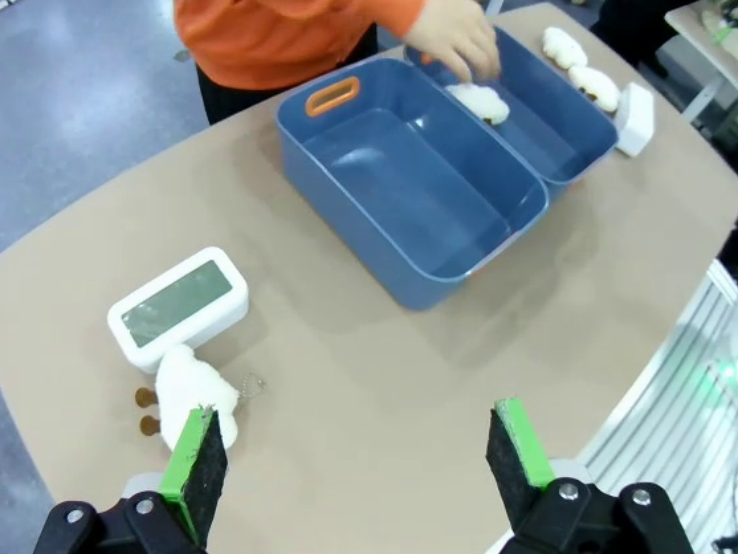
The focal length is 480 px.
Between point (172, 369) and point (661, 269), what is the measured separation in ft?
2.127

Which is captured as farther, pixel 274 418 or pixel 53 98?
pixel 53 98

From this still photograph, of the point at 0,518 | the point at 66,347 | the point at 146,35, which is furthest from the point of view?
the point at 146,35

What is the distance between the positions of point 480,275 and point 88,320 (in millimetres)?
447

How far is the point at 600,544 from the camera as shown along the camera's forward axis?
0.288ft

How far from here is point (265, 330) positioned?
48.5 cm

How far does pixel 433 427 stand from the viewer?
47.0 centimetres

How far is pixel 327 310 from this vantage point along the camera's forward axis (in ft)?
1.659

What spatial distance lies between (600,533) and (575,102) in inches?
26.05

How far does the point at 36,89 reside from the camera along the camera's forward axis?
1.692 metres

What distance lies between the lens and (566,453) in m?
0.476

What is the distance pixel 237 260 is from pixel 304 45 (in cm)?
33.2

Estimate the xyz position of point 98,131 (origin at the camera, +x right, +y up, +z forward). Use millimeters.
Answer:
(-1067, 583, 1640)

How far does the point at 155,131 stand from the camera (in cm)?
167.8

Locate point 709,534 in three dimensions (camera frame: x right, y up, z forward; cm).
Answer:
(60.0, -44.4, 59.9)

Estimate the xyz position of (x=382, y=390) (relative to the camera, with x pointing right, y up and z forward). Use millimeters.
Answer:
(14, -115, 479)

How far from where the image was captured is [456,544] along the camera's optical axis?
1.378ft

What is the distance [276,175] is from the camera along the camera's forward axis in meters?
0.570

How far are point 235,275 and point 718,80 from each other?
1.869 metres

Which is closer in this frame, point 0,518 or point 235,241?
point 235,241

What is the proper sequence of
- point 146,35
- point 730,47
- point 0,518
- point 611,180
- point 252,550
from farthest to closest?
point 146,35 > point 730,47 > point 0,518 > point 611,180 > point 252,550

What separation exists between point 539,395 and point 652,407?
35.0 centimetres

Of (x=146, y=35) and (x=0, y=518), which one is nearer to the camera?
(x=0, y=518)
